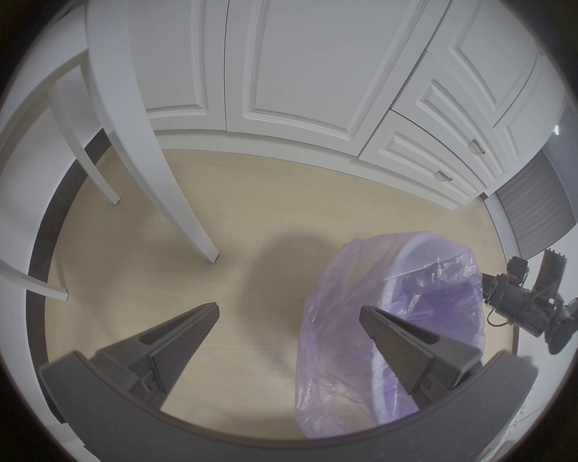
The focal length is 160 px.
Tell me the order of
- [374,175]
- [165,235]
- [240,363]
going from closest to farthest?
[240,363]
[165,235]
[374,175]

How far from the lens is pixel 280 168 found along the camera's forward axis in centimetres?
47.0

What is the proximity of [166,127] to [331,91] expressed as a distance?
46.5 centimetres

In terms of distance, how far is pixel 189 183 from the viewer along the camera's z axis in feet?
1.261

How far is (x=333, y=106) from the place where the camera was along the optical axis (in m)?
0.313

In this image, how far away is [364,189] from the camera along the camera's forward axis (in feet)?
1.686

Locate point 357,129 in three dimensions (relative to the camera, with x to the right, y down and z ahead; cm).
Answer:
(19.3, -28.2, 36.4)

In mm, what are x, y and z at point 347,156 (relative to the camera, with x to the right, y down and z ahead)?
(193, -242, 460)

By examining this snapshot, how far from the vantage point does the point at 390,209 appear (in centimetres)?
50.4

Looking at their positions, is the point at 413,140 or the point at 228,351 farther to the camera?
the point at 413,140

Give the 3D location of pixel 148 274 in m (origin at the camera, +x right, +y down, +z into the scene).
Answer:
(-0.306, 0.095, 0.264)

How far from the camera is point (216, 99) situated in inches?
11.48

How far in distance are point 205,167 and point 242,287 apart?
1.194 feet

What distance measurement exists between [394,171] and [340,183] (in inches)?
8.55

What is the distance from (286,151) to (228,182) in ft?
0.671

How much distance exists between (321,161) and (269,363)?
56.6 centimetres

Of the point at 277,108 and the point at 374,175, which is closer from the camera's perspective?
the point at 277,108

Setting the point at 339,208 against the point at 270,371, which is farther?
the point at 339,208

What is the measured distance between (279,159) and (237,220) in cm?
25.9

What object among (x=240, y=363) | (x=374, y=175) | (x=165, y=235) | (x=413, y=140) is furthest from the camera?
(x=374, y=175)

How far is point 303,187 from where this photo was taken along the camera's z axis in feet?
1.491

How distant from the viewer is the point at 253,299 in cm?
29.6

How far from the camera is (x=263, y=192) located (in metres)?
0.417
